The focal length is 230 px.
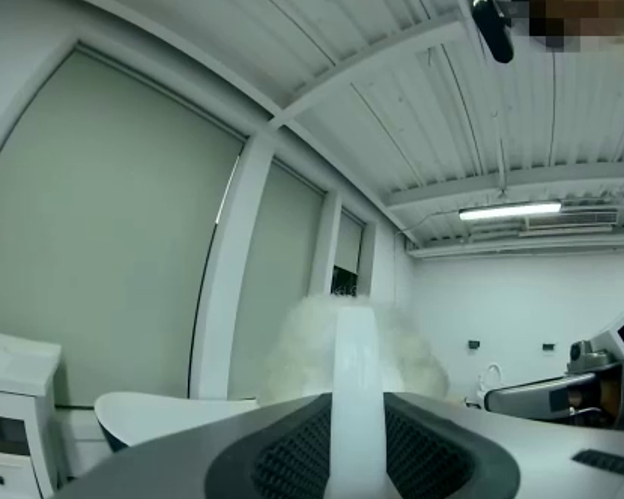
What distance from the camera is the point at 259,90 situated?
1552 mm

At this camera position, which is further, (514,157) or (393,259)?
(393,259)

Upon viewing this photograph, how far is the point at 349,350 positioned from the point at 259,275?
1.82 m

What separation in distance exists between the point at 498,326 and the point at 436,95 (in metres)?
3.17

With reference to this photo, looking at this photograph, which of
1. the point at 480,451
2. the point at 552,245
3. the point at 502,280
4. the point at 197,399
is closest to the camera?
the point at 480,451

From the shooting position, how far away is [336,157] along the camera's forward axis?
2.14 meters

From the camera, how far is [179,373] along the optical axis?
4.260 feet

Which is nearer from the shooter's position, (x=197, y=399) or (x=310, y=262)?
(x=197, y=399)

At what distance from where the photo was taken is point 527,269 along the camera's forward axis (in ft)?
8.29

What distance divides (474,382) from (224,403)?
3.36 metres

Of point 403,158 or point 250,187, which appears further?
point 403,158

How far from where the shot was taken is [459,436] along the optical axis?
0.05 meters

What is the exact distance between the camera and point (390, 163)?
2.32 meters

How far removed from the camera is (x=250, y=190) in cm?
171.1

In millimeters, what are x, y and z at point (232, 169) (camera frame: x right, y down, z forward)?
(-632, -638, 1784)

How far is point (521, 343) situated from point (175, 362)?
4.04 m

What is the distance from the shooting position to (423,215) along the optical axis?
3133mm

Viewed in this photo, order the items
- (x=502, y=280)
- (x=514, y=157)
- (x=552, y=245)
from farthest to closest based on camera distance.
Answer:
1. (x=502, y=280)
2. (x=552, y=245)
3. (x=514, y=157)

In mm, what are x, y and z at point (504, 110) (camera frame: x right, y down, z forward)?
(1446, -1189, 1313)

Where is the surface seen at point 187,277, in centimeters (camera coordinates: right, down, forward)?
(-83.5, 16.5, 145.9)

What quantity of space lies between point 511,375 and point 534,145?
9.884 ft

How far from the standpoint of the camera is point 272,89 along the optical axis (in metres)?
1.64

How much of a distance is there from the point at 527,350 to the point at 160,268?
425.6 centimetres
